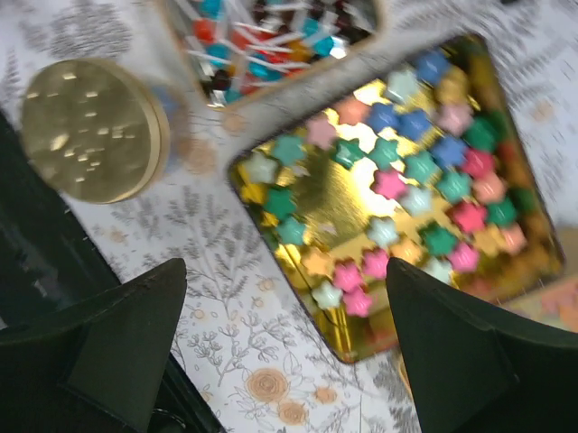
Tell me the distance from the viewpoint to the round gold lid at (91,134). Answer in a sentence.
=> From the lens, the round gold lid at (91,134) is about 8.0 inches away.
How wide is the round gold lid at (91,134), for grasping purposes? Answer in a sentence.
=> A gripper closing on the round gold lid at (91,134) needs an opening of about 3.2 inches.
